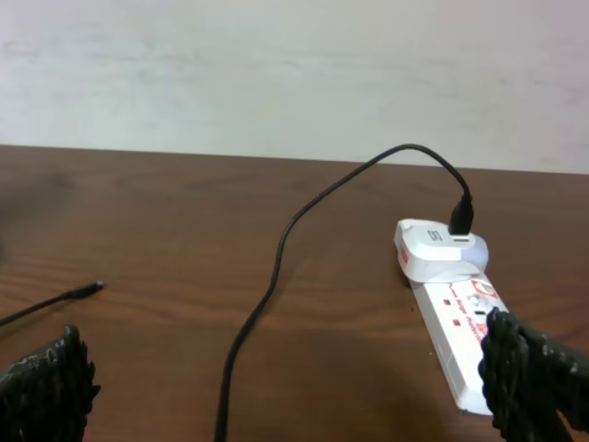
1. Tapping the white plug located at (442, 258) on its right edge sends it which way, away from the centre or toward the centre of the image?
Toward the centre
2. Suppose the small black plug located at (460, 221) is slid to the right in the camera's view while the gripper stays still. Relative to the gripper, is the small black plug located at (460, 221) moving away from it or toward it?
Away from it
3. If the gripper slid straight sideways into the small black plug located at (460, 221), which side of the small black plug located at (460, 221), as the camera sees it, would take the hit, left or right?
Left
4. Which side edge, left or right, could the white plug located at (442, 258) reach with the shorter sideways trip?
Right
